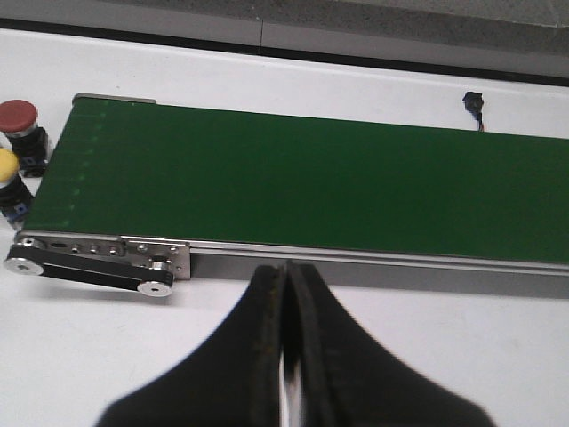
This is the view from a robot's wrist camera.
> Give me the range from the camera to the point at (x=452, y=305).
0.42 meters
> Compare the depth of the point at (x=68, y=330) and the point at (x=251, y=35). Which is farther?
the point at (x=251, y=35)
> What distance separates the point at (x=84, y=132) from the camera?
0.40 meters
> the depth at the point at (x=13, y=340)?
0.36 meters
> Which has more distance from the camera: the point at (x=144, y=86) or the point at (x=396, y=193)?
the point at (x=144, y=86)
> Please determine how far apart the point at (x=144, y=86) and the point at (x=251, y=35) are.
0.16 meters
> How far is the point at (x=452, y=305) from the point at (x=68, y=330)?
0.34 meters
> In the actual world, the point at (x=396, y=193) is how far from the point at (x=84, y=132)?
0.29 meters
